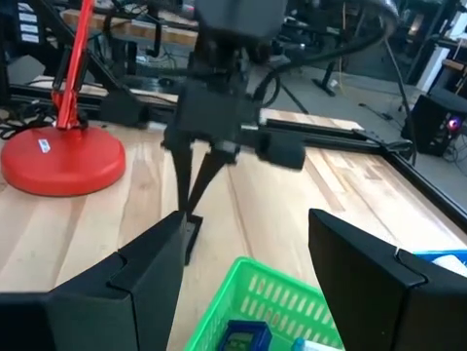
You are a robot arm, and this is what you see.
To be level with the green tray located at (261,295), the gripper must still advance 11.6 cm.
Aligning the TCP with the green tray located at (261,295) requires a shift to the right.
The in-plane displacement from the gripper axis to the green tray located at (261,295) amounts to 2.0 cm to the right and 13.4 cm down.
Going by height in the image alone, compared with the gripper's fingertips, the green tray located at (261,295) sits lower.
